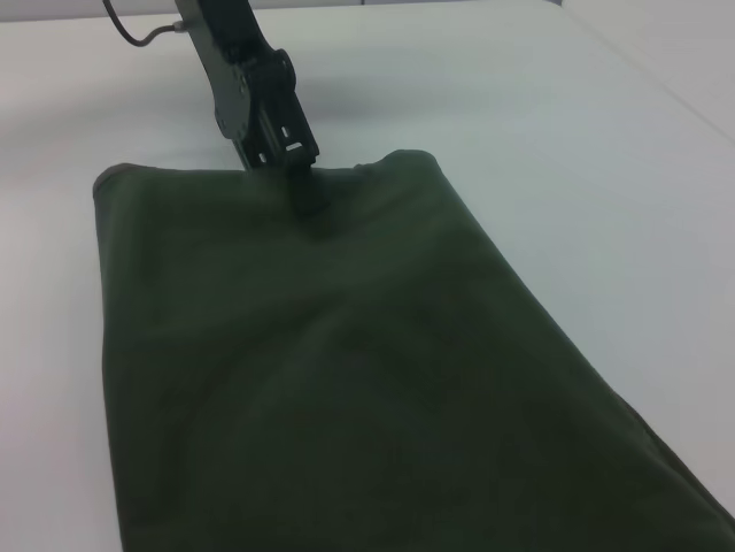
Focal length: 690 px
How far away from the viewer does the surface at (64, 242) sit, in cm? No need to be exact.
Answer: 41
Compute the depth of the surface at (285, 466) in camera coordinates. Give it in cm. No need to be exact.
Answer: 29
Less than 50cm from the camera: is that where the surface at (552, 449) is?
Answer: yes
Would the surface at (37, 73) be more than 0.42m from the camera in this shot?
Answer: yes
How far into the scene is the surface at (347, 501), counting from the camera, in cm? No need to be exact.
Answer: 28
